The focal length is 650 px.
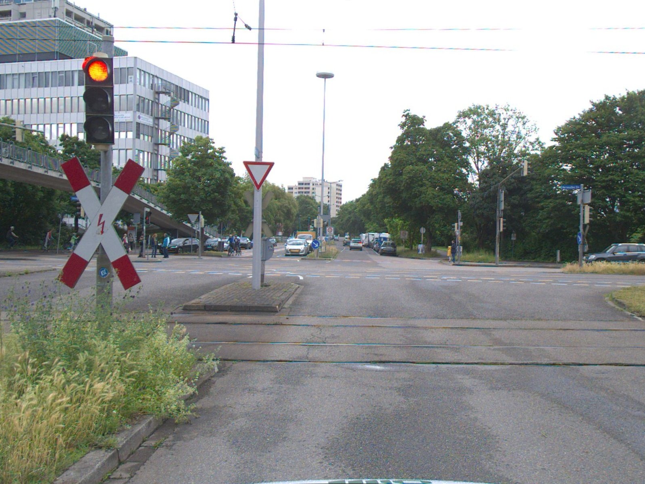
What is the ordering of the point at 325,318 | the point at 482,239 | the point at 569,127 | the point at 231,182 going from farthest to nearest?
1. the point at 482,239
2. the point at 569,127
3. the point at 231,182
4. the point at 325,318

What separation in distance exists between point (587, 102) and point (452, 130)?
561 inches

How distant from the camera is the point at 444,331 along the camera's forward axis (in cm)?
1112

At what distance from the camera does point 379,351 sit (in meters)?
9.01

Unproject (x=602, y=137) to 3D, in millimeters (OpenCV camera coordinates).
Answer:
(22881, -8133, 52344)

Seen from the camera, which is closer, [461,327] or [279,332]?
[279,332]

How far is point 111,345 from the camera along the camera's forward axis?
599 centimetres

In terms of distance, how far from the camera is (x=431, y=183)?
2540 inches

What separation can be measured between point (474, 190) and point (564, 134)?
12.7 meters

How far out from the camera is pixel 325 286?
18828 millimetres

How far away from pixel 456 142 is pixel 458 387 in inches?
2424

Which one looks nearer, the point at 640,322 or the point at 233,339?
the point at 233,339

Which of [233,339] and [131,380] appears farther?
[233,339]

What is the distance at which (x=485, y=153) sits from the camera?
6644 centimetres

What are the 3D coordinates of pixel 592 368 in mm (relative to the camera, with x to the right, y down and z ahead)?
(3316, 1480, 7883)

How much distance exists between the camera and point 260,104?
56.8 ft

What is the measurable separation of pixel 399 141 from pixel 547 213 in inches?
718

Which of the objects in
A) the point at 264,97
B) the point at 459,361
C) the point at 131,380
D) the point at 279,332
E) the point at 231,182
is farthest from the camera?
the point at 231,182

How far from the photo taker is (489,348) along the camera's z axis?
935cm

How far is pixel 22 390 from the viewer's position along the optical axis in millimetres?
4861

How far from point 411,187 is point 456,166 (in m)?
5.09

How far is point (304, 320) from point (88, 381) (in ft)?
24.8

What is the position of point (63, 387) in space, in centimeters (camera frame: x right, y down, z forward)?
(-182, 98, 465)
